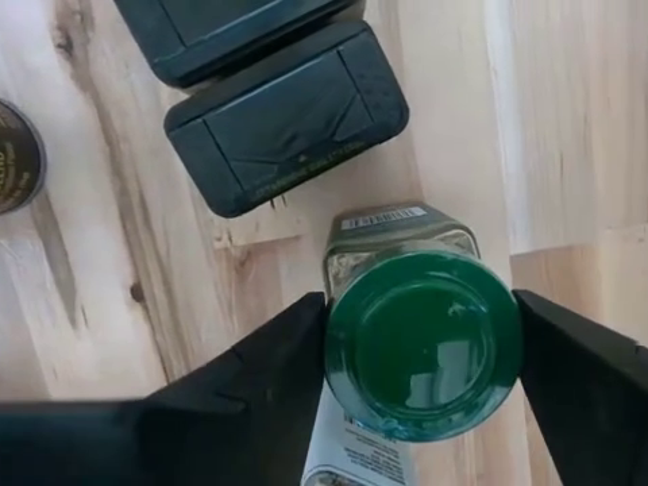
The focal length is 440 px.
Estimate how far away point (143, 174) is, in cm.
18.5
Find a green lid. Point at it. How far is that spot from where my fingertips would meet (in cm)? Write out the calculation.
Where the fingertips would meet: at (420, 317), depth ≈ 10.9 cm
Green lid: at (423, 342), depth ≈ 9.1 cm
Forward = object depth − fingertip depth = 9.1 − 10.9 = -1.8 cm
Right of the fingertips ≈ -0.1 cm
Down from the fingertips ≈ 0.2 cm
Distance = √(forward² + right² + down²) = √((-1.8)² + (-0.1)² + 0.2²) = 1.8 cm
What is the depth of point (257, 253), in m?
0.20
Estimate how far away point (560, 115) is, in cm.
19.7
